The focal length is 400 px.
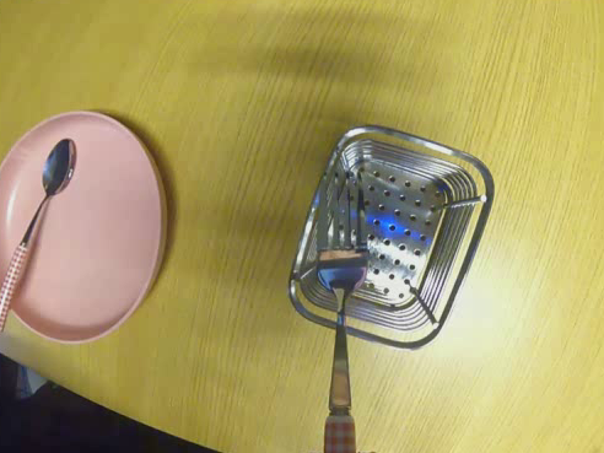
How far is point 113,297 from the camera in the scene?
29.5cm

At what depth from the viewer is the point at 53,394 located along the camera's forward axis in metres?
0.33

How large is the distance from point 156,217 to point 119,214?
0.04 m

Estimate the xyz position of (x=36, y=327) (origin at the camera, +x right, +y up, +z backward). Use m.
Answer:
(-0.240, -0.086, -0.292)

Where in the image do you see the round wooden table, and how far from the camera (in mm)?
(593, 251), 239 mm

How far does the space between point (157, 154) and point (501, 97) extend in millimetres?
261

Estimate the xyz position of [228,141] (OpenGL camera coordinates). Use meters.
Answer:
(-0.054, 0.073, -0.292)

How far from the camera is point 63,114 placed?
0.953 feet

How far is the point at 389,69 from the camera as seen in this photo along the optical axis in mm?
273

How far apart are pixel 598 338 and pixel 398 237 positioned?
18.2cm

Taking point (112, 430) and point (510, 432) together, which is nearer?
point (510, 432)

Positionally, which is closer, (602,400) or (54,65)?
(602,400)

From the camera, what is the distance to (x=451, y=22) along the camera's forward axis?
0.27 metres

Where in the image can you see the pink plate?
(108,238)

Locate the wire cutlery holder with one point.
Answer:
(447,238)

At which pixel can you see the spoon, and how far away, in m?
[32, 227], 0.308 m

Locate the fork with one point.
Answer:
(340,361)

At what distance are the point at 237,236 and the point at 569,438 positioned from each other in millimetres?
328

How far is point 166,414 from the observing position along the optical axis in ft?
0.96

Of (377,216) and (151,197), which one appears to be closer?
(377,216)

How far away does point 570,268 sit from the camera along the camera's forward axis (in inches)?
9.53

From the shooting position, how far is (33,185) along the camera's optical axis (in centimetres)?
31.3
